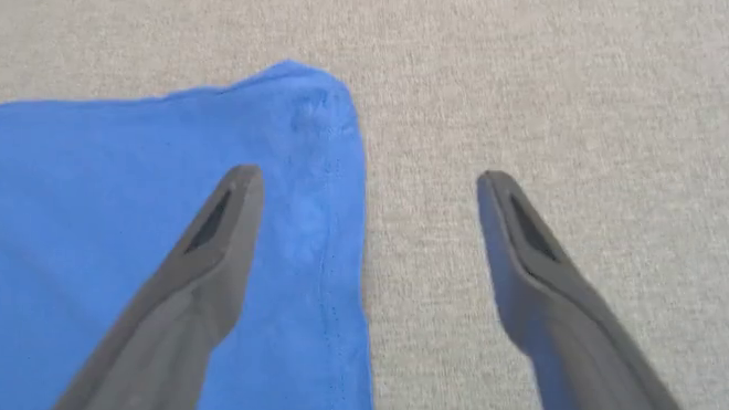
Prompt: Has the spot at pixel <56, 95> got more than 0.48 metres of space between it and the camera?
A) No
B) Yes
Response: A

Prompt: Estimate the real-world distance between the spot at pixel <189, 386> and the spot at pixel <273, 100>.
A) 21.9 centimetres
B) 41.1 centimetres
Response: A

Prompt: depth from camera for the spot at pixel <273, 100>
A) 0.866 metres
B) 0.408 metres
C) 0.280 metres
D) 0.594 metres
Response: C

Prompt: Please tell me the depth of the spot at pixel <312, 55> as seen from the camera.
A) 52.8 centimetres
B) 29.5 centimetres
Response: B

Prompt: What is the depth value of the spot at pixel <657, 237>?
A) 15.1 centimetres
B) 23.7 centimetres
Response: B

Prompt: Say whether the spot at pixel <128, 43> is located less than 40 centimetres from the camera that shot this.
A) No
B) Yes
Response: B

